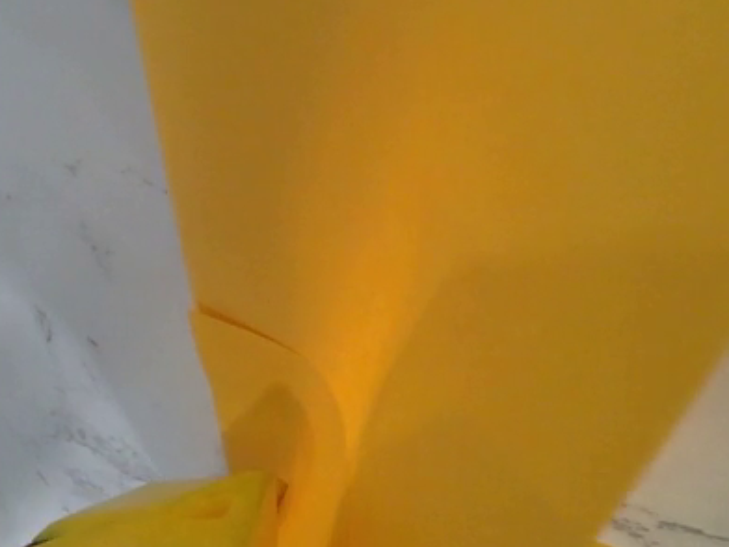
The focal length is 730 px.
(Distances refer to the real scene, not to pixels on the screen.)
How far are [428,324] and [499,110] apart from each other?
1.12 inches

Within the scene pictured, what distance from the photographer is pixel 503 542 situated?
75mm

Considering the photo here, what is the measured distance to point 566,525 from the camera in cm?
7.7

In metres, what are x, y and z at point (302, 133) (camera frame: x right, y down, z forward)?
(-0.008, -0.018, 0.092)

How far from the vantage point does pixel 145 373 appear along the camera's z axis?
17.0 cm

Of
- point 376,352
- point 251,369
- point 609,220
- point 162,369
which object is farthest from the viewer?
point 162,369

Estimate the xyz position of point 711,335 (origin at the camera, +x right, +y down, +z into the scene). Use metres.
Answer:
(0.033, 0.006, 0.072)

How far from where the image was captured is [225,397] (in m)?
0.142

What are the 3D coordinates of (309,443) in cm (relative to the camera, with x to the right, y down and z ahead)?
(-0.9, 2.7, 11.9)

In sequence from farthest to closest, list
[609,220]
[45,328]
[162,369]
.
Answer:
1. [45,328]
2. [162,369]
3. [609,220]

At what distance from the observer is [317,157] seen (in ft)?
0.303

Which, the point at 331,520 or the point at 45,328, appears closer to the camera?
the point at 331,520

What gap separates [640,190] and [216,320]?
3.35 inches

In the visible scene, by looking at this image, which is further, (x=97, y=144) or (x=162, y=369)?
(x=162, y=369)

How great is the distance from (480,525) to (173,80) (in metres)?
0.073

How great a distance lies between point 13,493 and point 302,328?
291 mm

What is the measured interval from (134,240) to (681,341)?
4.05 inches

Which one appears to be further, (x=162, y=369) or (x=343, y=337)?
(x=162, y=369)

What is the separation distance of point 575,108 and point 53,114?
0.106 metres

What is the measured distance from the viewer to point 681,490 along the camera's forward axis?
88 millimetres

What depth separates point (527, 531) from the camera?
0.077m

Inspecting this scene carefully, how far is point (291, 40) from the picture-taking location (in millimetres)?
85

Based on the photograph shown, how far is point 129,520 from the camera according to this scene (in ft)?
0.251
